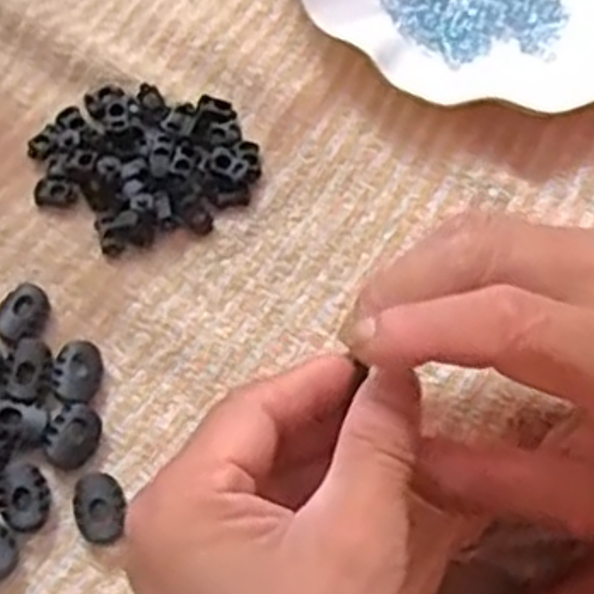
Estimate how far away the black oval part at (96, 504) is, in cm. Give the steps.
Edge pixels: (99, 471), (99, 547)
Physical size ~ 2.5 cm
Size in the image = 547 - 471 = 76 px
Focal length ~ 1070 px
Distance from the camera = focal length * physical size / size in the image = 1070 * 2.5 / 76 = 35.2 cm
